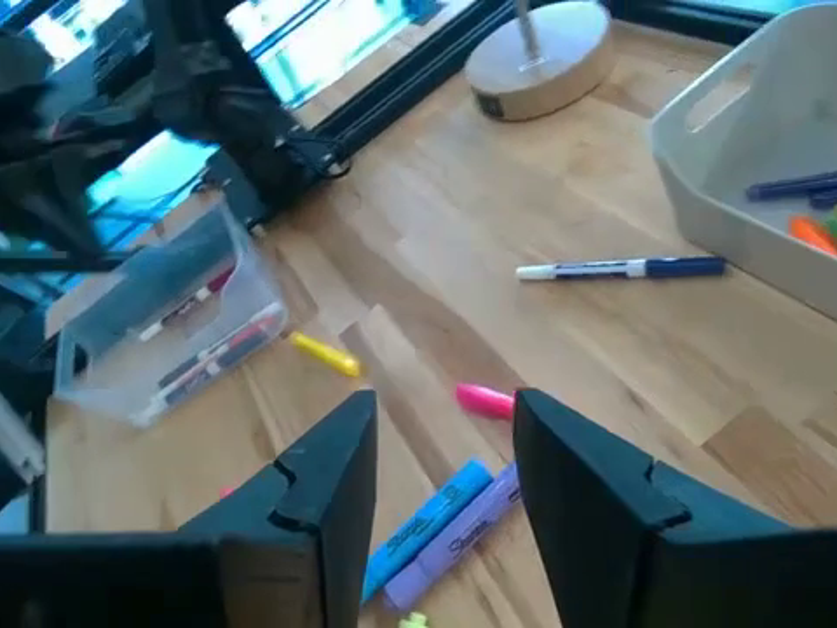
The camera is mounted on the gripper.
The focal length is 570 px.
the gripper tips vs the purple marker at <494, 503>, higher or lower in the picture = higher
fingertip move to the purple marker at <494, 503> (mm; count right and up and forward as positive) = 43, -156, 165
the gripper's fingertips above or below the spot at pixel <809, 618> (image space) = above
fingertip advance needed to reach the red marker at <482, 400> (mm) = 230
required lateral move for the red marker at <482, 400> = right
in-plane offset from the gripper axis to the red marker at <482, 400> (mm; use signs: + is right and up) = 44, -126
